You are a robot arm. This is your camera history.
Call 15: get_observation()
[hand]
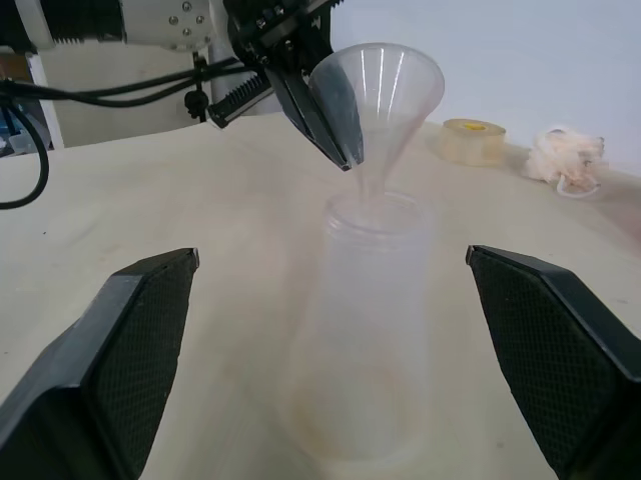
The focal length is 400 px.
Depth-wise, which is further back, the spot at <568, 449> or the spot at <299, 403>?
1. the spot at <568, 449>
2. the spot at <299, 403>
2. the spot at <299, 403>

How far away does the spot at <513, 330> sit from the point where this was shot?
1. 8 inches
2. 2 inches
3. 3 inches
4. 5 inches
3. 3 inches

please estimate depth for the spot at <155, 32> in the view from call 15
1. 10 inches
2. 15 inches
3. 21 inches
1. 10 inches

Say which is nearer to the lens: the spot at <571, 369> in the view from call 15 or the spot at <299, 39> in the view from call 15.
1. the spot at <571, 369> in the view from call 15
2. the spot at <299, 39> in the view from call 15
1. the spot at <571, 369> in the view from call 15

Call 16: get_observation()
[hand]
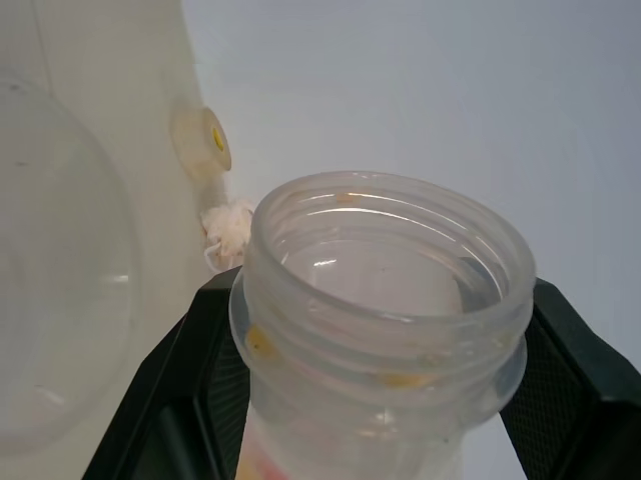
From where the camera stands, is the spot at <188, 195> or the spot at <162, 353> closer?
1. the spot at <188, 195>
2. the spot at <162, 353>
2. the spot at <162, 353>

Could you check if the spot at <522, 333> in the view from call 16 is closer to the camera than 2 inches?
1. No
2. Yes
1. No

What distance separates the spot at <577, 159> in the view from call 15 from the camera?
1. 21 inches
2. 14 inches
1. 21 inches

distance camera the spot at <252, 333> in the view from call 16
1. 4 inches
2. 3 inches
2. 3 inches

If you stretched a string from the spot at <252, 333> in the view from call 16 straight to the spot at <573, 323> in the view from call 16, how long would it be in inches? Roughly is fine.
2 inches

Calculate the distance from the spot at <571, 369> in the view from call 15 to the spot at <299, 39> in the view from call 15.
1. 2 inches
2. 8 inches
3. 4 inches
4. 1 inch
2. 8 inches

